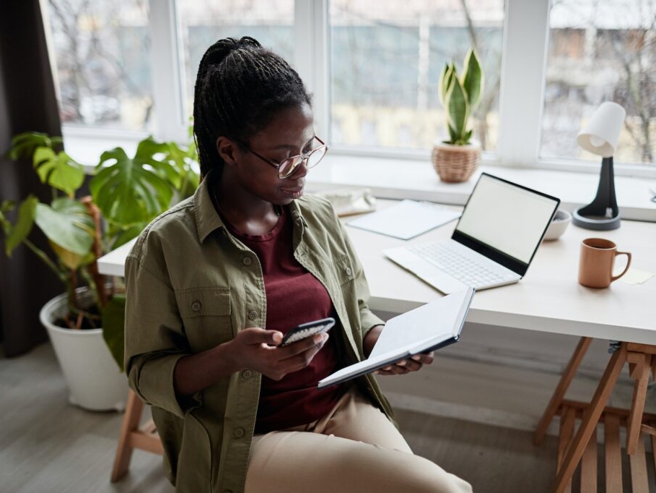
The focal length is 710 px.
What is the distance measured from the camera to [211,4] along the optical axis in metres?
2.53

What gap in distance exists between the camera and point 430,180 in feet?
7.39

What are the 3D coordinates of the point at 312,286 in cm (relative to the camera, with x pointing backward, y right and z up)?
(-132, -3, -7)

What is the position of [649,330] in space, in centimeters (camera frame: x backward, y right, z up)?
(-133, 60, -16)

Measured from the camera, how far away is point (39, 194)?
97.7 inches

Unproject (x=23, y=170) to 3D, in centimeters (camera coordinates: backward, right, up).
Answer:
(-243, -105, 26)

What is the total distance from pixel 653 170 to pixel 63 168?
5.95 feet

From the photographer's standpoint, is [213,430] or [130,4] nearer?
[213,430]

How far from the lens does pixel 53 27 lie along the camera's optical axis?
2749 millimetres

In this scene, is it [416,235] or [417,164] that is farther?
[417,164]

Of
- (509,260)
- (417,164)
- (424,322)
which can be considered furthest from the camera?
(417,164)

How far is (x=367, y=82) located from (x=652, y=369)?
137 centimetres

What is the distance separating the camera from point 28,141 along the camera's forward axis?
231cm

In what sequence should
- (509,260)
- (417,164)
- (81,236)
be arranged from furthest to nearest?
(417,164)
(81,236)
(509,260)

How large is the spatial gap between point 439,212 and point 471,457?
2.30ft

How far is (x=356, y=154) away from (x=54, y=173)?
1033 millimetres

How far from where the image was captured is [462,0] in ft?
7.38

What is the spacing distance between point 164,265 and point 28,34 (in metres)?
1.48

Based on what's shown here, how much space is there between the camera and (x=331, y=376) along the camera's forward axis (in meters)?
1.17

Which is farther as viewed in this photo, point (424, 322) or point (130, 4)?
point (130, 4)

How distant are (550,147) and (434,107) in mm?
403

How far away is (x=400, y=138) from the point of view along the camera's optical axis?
8.19 ft

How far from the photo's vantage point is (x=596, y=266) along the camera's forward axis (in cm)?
151
